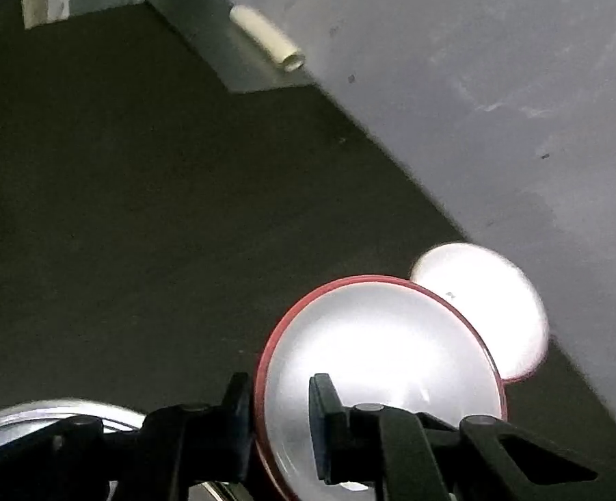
Please identify which of point (18,186) and point (62,347) is nearest the camera. Answer in a sentence.
Answer:
The closer one is point (62,347).
What depth would a depth sensor at the camera report for point (578,84) (inches)? Tell me briefly.
Answer:
9.6 inches or so.
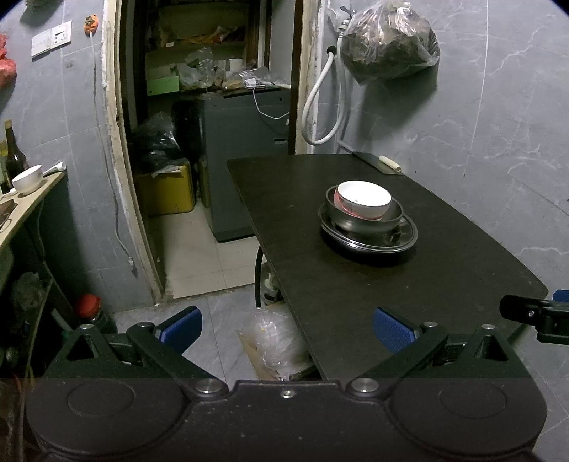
Please identify which of point (357,38) and point (402,385) is nearest the camera. Answer in a sentence.
Answer:
The closer one is point (402,385).
What depth would a depth sensor at the camera report for point (123,275) (inches)? Tell me briefly.
Answer:
40.1 inches or so.
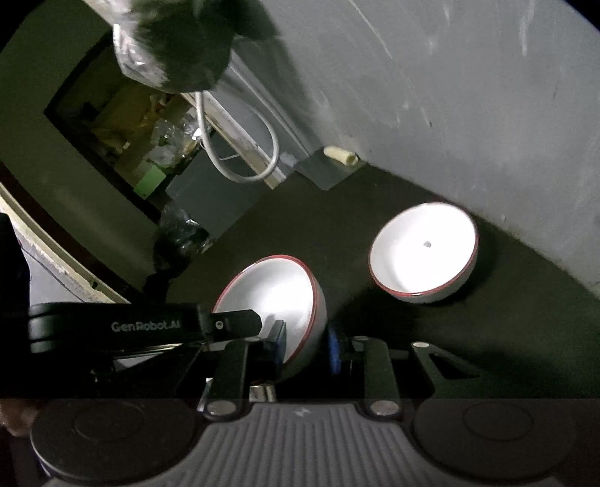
Please identify which of point (279,205) and point (502,126) is nearest the camera. Answer in a sentence.
Answer:
The closer one is point (502,126).
What depth would a depth sensor at the camera report for point (292,120) (inches)? Tell me briefly.
Answer:
22.9 inches or so.
